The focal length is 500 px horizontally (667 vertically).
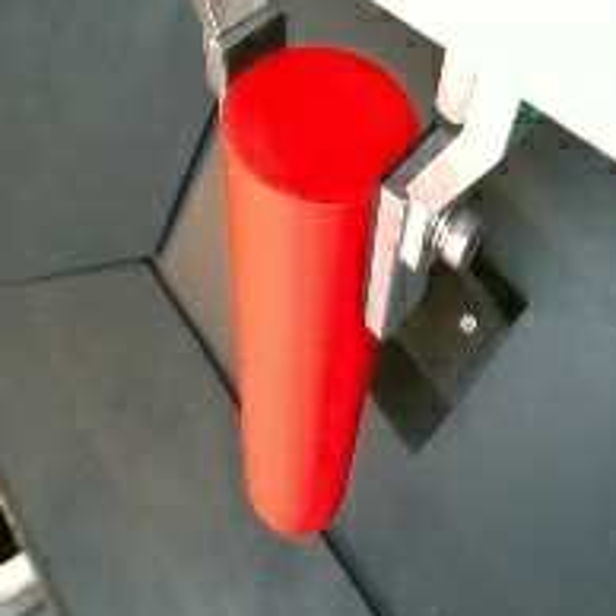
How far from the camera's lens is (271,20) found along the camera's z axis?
5.38 inches

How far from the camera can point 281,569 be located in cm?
42.4

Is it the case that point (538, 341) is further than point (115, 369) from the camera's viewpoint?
No

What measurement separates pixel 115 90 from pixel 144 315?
16.6 cm

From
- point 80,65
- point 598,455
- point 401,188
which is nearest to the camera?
point 401,188

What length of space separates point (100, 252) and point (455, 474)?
15.09 inches

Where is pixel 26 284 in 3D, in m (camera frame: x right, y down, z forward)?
(-0.302, -0.019, 0.523)

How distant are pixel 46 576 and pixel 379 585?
0.960ft

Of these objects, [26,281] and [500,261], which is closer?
[500,261]

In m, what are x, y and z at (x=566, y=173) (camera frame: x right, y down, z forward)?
(0.167, -0.065, 0.324)

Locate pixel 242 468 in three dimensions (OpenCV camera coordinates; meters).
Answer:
(-0.060, 0.111, 0.454)

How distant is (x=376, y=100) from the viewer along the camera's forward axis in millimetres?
129

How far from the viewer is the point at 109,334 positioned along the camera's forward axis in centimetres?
49.9

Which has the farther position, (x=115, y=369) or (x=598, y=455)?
(x=115, y=369)

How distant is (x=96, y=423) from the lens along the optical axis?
468 mm

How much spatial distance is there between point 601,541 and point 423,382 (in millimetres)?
140

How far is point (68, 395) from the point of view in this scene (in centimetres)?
47.8

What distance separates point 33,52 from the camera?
0.427 metres

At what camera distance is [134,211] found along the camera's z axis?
0.496m

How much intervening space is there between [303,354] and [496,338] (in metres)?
0.243

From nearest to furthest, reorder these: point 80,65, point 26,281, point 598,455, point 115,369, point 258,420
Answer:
1. point 258,420
2. point 598,455
3. point 80,65
4. point 115,369
5. point 26,281

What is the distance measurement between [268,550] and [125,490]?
0.138m

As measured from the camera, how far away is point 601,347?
1.055ft
